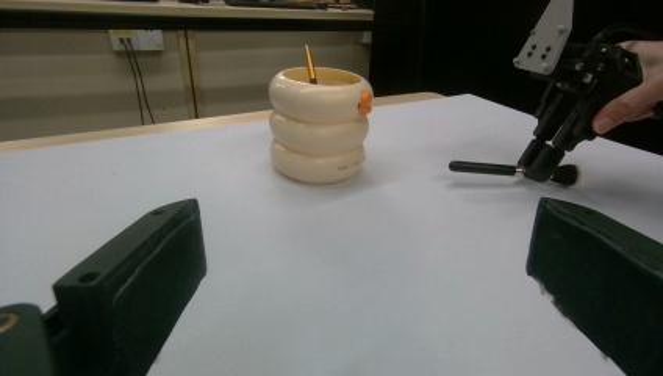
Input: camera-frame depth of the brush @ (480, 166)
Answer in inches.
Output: Maybe 14.2 inches.
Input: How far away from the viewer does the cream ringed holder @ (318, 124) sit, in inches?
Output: 12.2 inches.
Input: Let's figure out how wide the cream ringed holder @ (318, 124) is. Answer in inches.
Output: 3.7 inches
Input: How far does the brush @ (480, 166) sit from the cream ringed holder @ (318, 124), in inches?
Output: My estimate is 7.2 inches.
